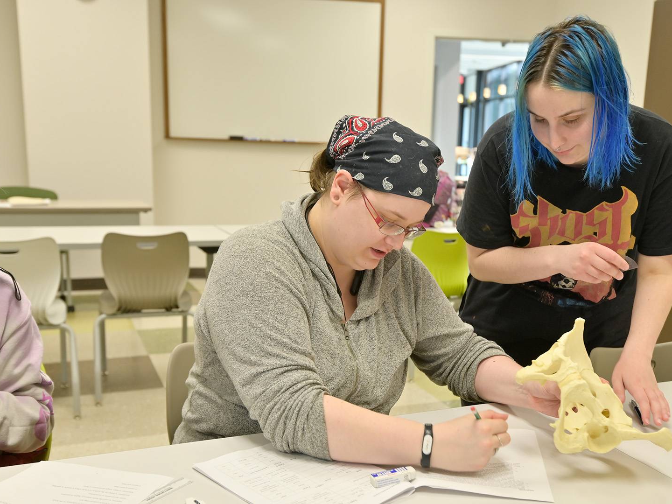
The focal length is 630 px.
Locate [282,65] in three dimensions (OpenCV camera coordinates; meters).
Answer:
(-0.50, -1.75, 6.01)

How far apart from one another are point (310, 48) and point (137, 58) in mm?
1554

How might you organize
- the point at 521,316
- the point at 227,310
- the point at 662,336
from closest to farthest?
1. the point at 227,310
2. the point at 521,316
3. the point at 662,336

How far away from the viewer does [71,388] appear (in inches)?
136

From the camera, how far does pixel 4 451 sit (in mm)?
1367

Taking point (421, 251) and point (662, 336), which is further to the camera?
point (662, 336)

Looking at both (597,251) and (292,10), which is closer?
(597,251)

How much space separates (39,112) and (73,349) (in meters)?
3.18

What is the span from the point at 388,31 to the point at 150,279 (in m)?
3.98

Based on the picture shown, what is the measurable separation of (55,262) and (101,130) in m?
2.88

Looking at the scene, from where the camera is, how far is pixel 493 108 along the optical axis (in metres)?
12.2

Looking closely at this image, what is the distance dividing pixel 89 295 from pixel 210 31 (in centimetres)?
257

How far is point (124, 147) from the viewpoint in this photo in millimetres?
5643

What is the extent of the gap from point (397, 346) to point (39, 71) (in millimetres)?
5147

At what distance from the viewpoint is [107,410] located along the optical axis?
316 centimetres

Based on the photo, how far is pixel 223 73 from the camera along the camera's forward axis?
19.3 ft

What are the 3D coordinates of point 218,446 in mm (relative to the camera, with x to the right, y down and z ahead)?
(-210, 348, 1152)

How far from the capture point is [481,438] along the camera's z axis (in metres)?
1.04

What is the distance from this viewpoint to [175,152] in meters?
5.99

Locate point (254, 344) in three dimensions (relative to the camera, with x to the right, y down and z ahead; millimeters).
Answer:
(-137, 157, 1090)

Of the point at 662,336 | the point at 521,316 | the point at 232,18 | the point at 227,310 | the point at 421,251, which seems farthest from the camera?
the point at 232,18

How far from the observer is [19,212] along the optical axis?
14.5 feet

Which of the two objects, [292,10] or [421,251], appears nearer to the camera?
[421,251]
